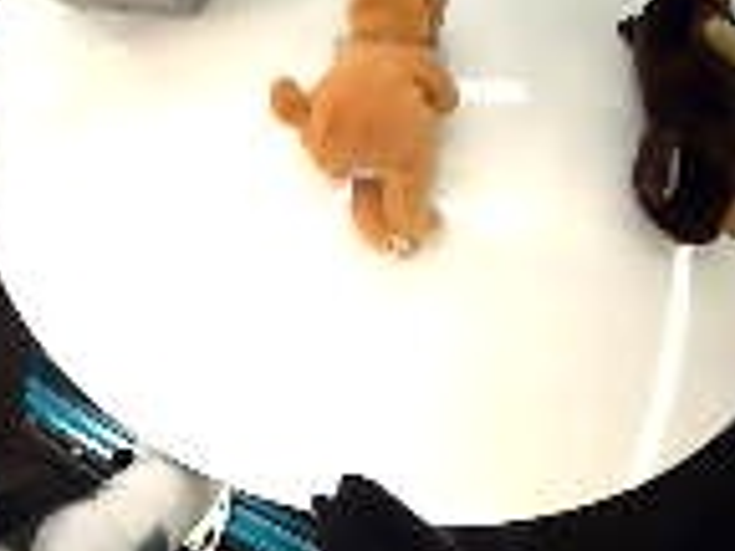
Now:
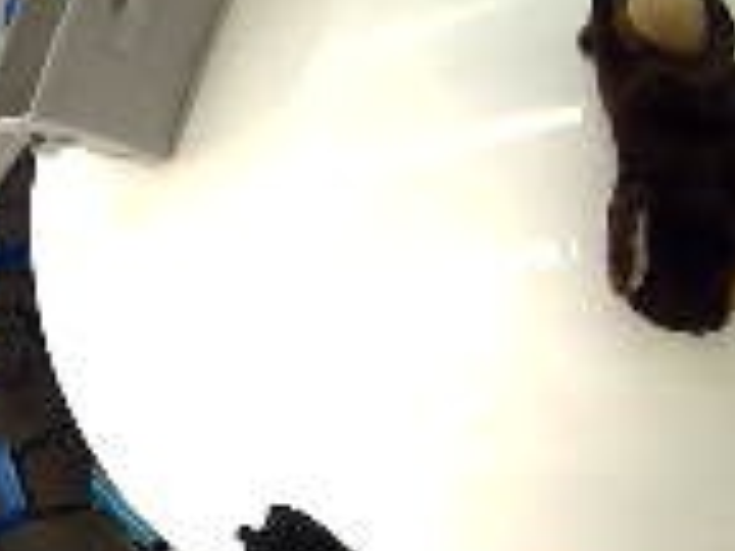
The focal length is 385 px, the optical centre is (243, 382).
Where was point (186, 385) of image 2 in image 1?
[192, 258]
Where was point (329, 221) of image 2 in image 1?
hidden
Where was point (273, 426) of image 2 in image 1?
[307, 298]
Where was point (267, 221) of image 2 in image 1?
hidden
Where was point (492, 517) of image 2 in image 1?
[527, 384]
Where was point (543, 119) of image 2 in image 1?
[585, 72]
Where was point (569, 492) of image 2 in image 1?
[589, 363]
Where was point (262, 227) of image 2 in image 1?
hidden
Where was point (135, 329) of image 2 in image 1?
[121, 196]
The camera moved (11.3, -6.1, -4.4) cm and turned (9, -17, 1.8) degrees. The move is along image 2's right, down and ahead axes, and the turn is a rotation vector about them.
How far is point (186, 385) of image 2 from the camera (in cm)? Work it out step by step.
In image 1: (192, 258)
Lens distortion: small
With the camera's turn undone = (192, 258) rotated by (-9, 17, -1.8) degrees = (304, 322)
Shift in x = 304 - 186 = 118 px
Pixels from centre = 304 - 243 = 61 px
Depth = (focal length * move right - pixels from centre * move ahead) / shift = (385 * 11.3 - 61 * (-4.4)) / 118 = (4350.5 - (-268.4)) / 118 = 4618.9 / 118 = 39.1 cm
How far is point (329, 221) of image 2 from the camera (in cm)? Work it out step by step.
In image 1: hidden, so can't triangulate
Depth by eye ≈ 27.5 cm
